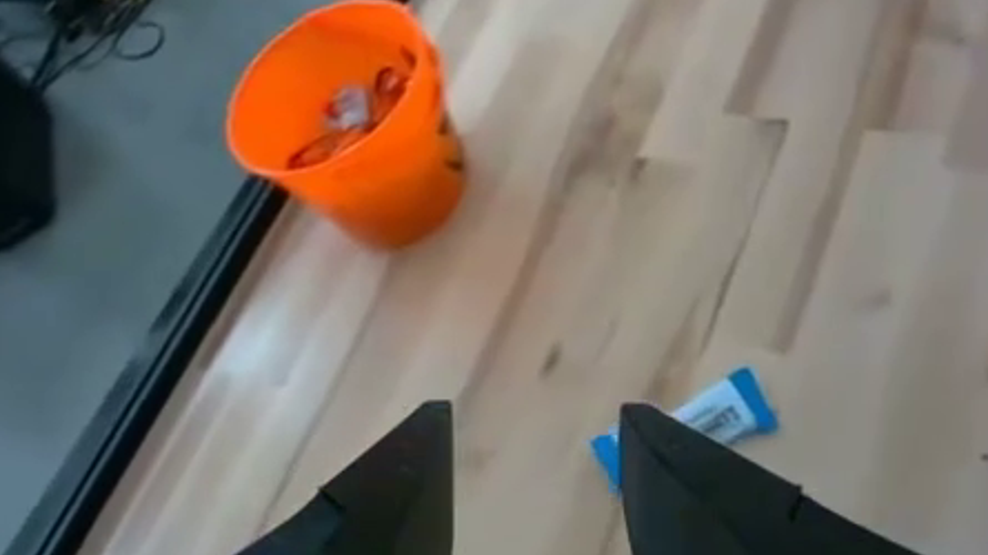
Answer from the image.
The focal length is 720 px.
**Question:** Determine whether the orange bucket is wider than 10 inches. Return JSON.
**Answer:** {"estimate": false}

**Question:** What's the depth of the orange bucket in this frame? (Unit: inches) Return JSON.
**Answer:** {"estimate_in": 18.1}

